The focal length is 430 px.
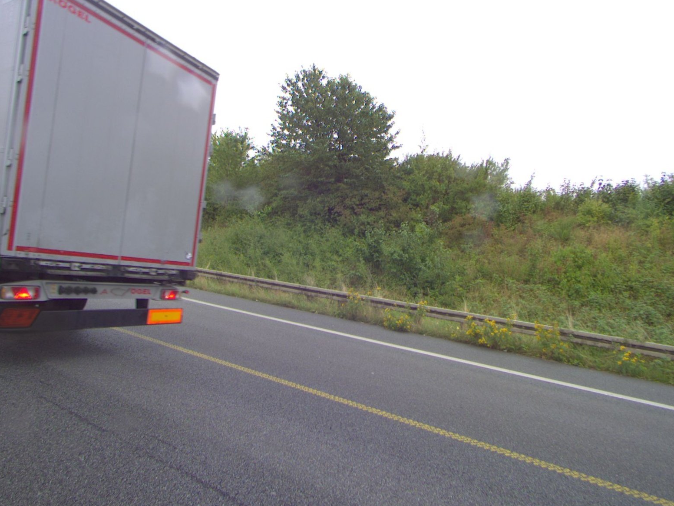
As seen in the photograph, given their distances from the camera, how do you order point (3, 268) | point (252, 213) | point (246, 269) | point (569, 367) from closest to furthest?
point (3, 268) < point (569, 367) < point (246, 269) < point (252, 213)

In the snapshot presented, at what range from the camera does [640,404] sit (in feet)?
22.6

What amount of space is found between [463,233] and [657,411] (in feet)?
44.9

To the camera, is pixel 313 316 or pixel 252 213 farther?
pixel 252 213

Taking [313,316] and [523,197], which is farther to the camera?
[523,197]

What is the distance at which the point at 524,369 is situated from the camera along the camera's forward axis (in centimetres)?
866

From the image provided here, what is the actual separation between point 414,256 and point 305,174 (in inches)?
359

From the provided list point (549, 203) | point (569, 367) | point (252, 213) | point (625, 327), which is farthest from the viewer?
point (252, 213)

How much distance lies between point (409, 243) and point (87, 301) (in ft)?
46.0

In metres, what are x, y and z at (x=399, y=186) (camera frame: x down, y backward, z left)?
(-3.31, -22.54, -3.23)

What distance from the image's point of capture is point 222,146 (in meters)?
6.12

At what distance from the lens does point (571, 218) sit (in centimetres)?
1871

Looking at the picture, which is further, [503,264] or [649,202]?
[649,202]

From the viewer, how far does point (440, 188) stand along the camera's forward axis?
2073 cm

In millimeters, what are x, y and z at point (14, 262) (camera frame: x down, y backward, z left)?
(86, -3907, 3026)

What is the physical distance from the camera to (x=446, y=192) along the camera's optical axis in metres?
23.7

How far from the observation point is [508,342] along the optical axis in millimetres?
10981

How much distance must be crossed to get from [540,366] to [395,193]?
14.1 m

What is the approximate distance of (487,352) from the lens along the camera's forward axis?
10.2 m

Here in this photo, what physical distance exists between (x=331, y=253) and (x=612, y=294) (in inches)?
430

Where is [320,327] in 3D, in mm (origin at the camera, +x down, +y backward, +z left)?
(1774, -10511, 419)

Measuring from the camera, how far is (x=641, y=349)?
33.3 feet

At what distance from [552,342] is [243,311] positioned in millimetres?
7715
